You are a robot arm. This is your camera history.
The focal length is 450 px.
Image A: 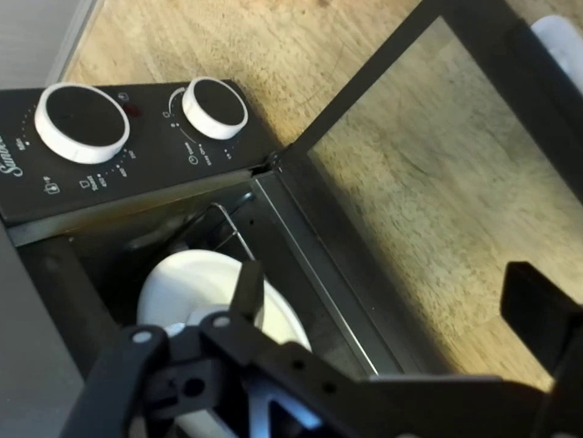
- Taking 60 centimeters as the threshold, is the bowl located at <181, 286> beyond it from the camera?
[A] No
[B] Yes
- A
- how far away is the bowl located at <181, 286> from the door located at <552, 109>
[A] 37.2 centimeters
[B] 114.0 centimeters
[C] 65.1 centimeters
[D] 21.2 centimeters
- D
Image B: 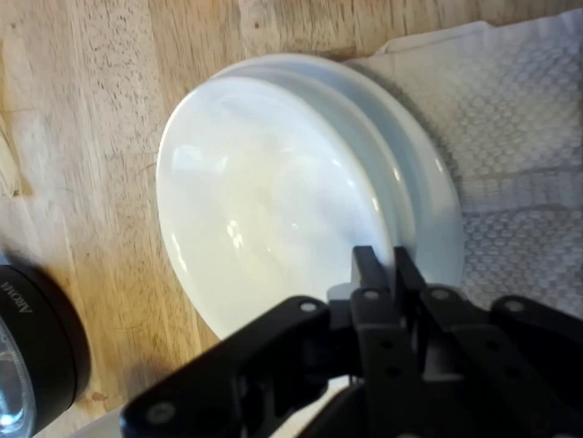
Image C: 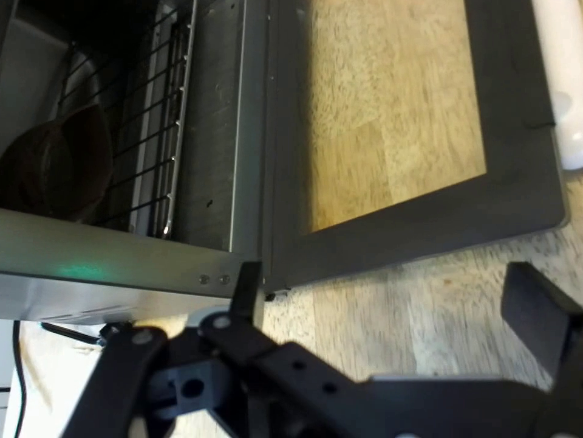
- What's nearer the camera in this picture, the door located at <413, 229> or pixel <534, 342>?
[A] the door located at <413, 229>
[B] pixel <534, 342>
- B
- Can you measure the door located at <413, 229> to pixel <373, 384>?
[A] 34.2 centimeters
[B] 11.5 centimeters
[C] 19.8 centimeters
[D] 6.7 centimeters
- B
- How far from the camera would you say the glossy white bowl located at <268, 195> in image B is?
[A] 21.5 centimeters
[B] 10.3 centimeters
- A
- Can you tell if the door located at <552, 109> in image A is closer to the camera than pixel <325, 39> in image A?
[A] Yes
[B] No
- A
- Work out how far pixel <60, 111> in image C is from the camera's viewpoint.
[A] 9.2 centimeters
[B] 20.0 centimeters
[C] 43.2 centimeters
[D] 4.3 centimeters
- C
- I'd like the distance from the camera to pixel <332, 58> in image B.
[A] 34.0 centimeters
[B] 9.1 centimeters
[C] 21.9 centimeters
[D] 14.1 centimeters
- C
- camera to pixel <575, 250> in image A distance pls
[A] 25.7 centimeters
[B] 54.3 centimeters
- A
